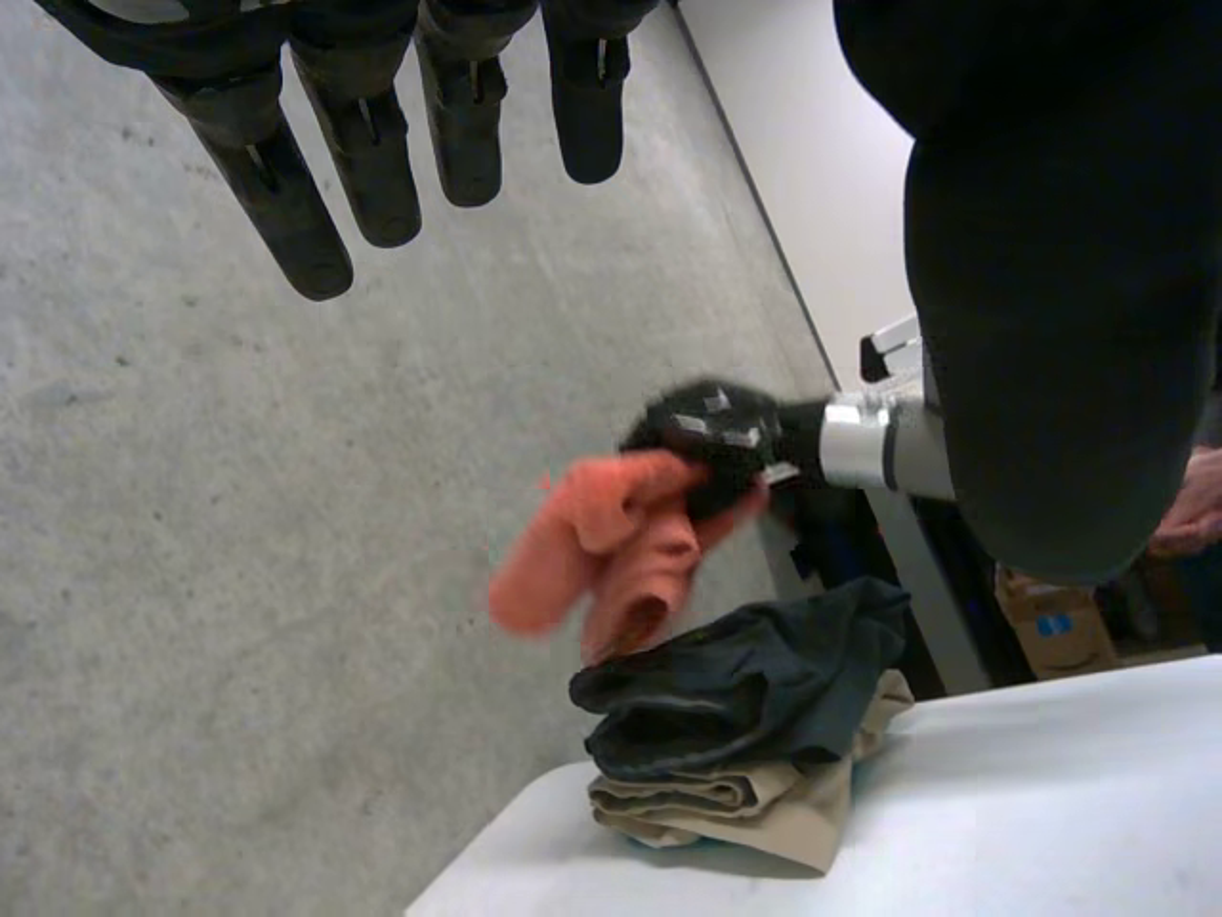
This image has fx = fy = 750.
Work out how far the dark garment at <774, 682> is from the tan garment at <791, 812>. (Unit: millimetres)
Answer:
~100 millimetres
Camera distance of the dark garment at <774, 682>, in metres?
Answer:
~0.521 metres
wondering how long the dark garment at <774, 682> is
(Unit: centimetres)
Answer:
~25.5 centimetres
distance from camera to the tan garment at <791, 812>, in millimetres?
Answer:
~534 millimetres
